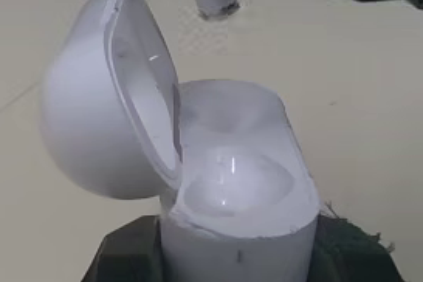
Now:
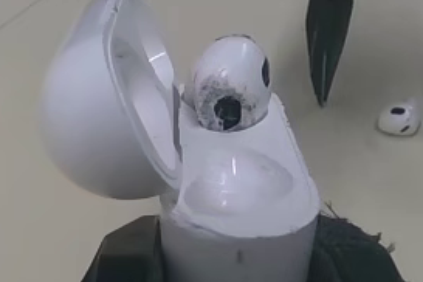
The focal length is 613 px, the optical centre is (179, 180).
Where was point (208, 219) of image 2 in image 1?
moved
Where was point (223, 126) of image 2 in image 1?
moved
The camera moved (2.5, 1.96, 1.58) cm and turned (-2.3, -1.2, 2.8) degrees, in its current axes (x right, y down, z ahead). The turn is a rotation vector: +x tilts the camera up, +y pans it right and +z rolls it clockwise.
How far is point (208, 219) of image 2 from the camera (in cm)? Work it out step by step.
In image 1: it moved, so can't triangulate
Estimated depth ≈ 7.3 cm
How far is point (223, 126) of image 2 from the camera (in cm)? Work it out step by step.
In image 1: it moved, so can't triangulate
Estimated depth ≈ 8.7 cm
